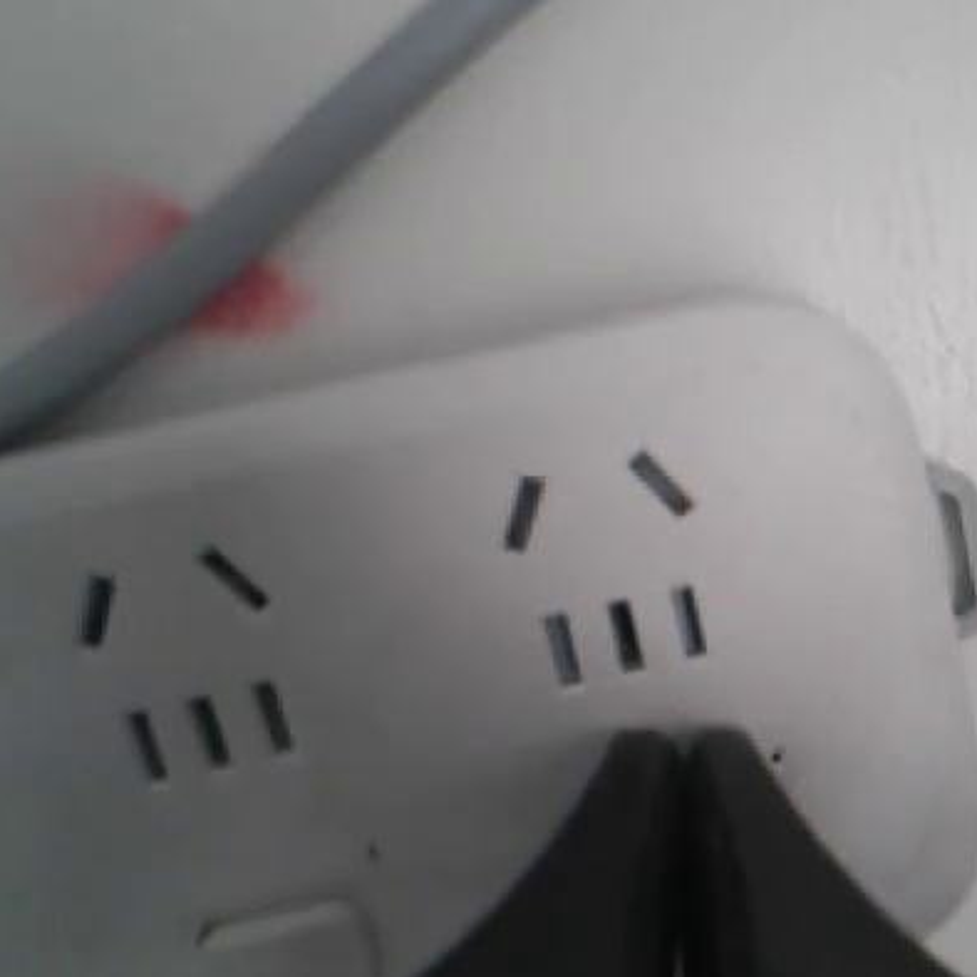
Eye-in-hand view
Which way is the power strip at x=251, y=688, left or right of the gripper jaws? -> I'd say left.
